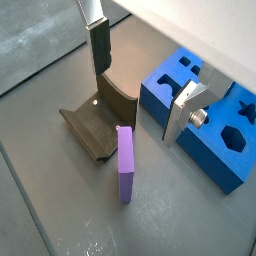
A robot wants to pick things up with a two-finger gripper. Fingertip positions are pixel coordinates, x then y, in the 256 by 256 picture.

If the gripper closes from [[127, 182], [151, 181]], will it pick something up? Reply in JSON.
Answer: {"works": false, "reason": "finger_hits_object"}

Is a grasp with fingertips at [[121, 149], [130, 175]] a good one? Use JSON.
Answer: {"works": false, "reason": "too_narrow"}

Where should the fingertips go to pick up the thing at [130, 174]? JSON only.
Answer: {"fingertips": [[111, 162], [139, 161]]}

